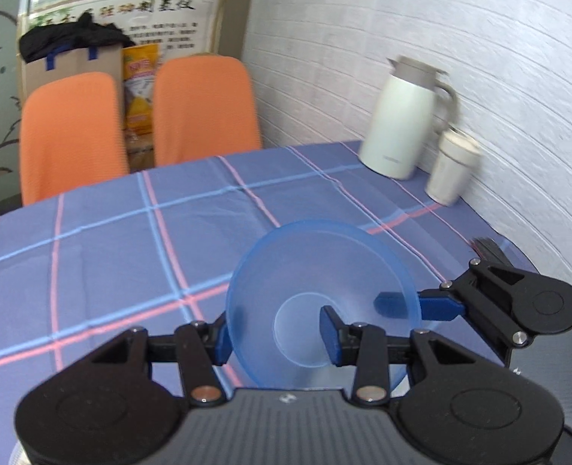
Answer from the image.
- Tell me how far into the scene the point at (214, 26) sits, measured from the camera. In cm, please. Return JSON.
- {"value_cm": 100.8}
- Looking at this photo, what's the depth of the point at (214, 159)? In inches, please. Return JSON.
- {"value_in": 19.4}
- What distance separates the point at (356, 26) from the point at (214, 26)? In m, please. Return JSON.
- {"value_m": 0.751}
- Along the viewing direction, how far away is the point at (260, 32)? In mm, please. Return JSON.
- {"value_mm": 998}
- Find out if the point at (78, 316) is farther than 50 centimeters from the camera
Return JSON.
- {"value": false}
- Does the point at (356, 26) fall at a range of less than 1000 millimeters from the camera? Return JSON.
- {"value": true}
